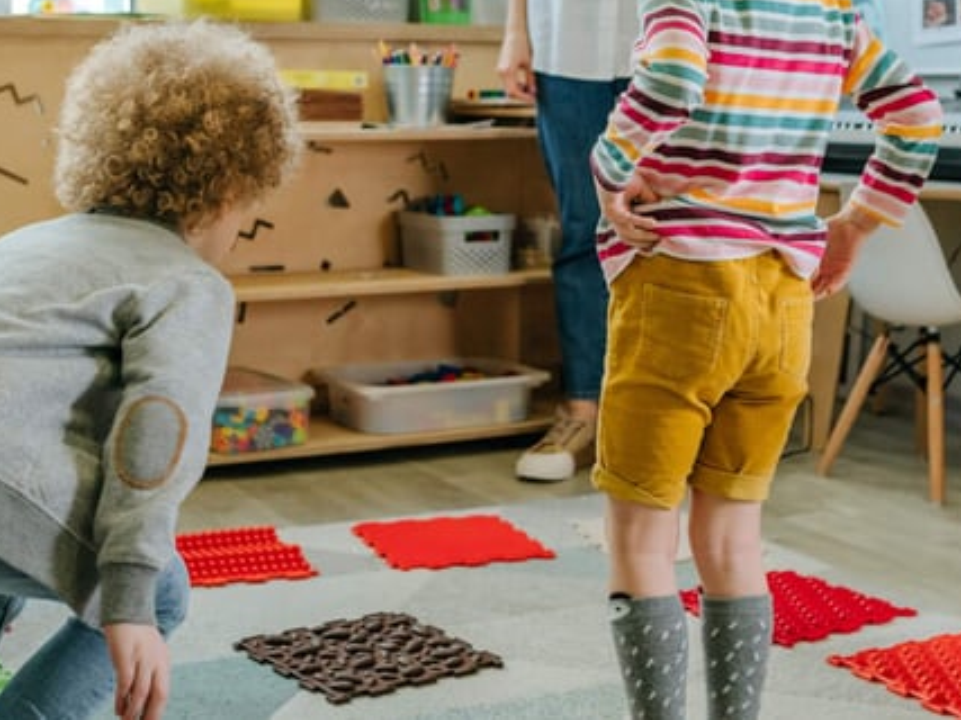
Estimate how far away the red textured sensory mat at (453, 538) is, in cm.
275.8
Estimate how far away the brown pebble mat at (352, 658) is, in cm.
220.9
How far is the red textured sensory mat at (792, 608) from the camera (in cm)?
240.2
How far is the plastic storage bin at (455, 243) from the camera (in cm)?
361.5
